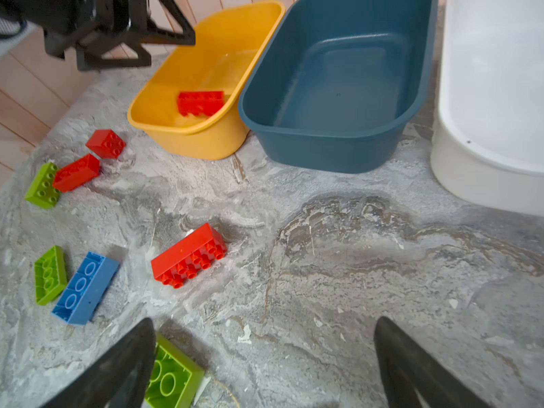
> Work out how far left or right the dark teal tub seen at (335,89) is from the claw. Roughly is fine. Answer in a sentence.
In the left-right direction, the dark teal tub seen at (335,89) is displaced from the claw by 3 in to the right.
> The white tub seen at (495,114) — how much sideways and how much up or down to line up? Roughly is fine. Answer in a sentence.
The sideways and vertical offset from the gripper's axis to the white tub seen at (495,114) is 9 in to the right and 2 in up.
> i need the depth for the blue lego seen at (81,298)
Roughly is fine. Answer in a sentence.
As far as I can tell, the blue lego seen at (81,298) is 9 in from the camera.
> How much left-right adjustment before the fingers are lined up with the blue lego seen at (81,298)? Roughly is fine. Answer in a sentence.
Measured left/right from the fingertips, the blue lego seen at (81,298) sits 8 in to the left.
> L/R offset to the lime green brick seen at (176,377) from the tips? Roughly is fine. Answer in a sentence.
In the left-right direction, the lime green brick seen at (176,377) is displaced from the claw by 3 in to the left.
> Guess how far the white tub seen at (495,114) is from the lens. Roughly is fine. Answer in a sentence.
The camera sees the white tub seen at (495,114) at a depth of 9 in.
> How far to go forward till I'm level with the dark teal tub seen at (335,89)? Roughly is fine. Answer in a sentence.
Counting only the direction the gripper points, the dark teal tub seen at (335,89) is ahead of the jaw tips by 11 in.
